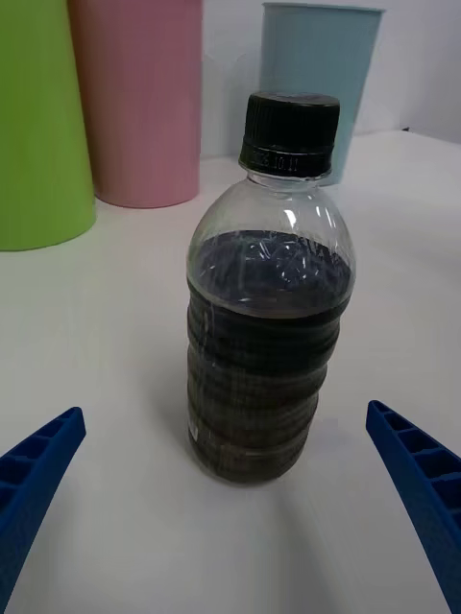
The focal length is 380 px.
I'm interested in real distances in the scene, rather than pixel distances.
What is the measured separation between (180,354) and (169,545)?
12.5cm

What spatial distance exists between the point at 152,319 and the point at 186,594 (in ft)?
0.61

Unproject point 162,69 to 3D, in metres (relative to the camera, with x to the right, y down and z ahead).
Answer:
(-0.071, -0.256, 0.399)

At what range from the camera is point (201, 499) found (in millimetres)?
190

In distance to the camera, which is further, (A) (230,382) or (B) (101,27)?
(B) (101,27)

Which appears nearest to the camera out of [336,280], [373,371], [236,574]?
[336,280]

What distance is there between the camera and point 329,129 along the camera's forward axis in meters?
0.12

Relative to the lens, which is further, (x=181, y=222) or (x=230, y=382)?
(x=181, y=222)

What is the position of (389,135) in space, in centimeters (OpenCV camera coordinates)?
(37.8, -40.9, 88.3)

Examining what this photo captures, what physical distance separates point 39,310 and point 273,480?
22.6cm

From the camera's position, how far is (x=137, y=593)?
15.8 cm

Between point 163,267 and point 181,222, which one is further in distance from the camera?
point 181,222

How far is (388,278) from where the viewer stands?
368 millimetres

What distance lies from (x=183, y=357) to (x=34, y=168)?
0.783 ft

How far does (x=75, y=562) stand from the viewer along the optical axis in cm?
16.6

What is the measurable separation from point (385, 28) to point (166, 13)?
1.950 ft

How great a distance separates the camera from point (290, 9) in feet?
1.50

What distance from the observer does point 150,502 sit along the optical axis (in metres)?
0.19

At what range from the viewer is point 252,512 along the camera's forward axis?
0.610 ft

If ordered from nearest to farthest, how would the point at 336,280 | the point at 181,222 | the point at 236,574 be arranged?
the point at 336,280
the point at 236,574
the point at 181,222

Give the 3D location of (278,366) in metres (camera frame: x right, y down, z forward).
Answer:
(0.019, 0.022, 0.146)

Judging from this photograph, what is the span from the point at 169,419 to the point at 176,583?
85 mm

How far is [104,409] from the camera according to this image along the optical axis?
231mm
